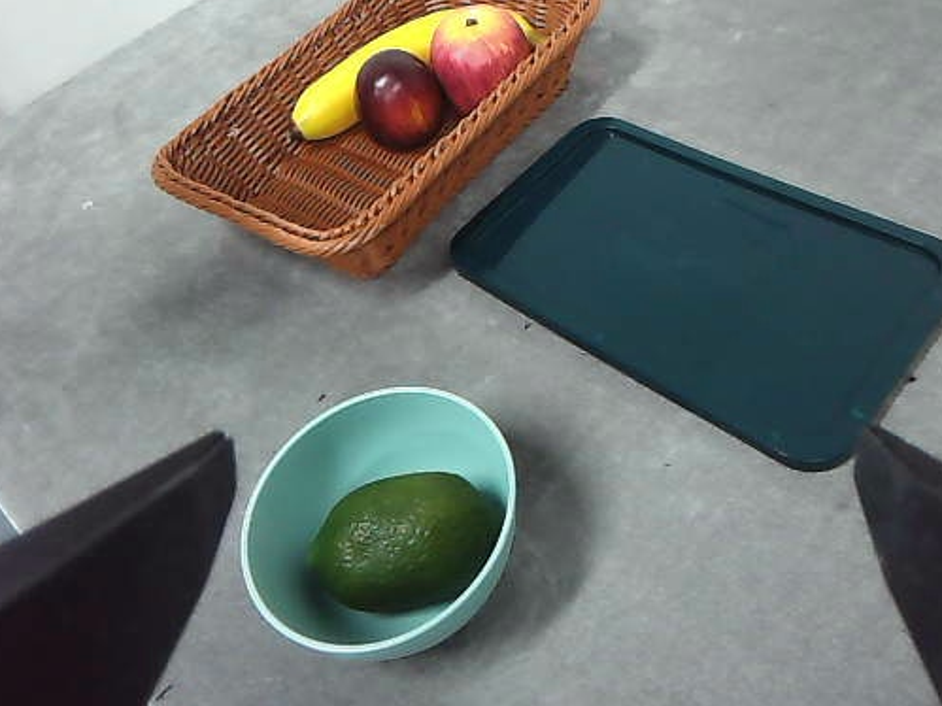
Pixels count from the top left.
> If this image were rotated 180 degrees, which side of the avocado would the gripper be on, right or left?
left
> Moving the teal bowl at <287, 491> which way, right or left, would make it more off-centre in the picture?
left
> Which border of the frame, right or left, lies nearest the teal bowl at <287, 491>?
left
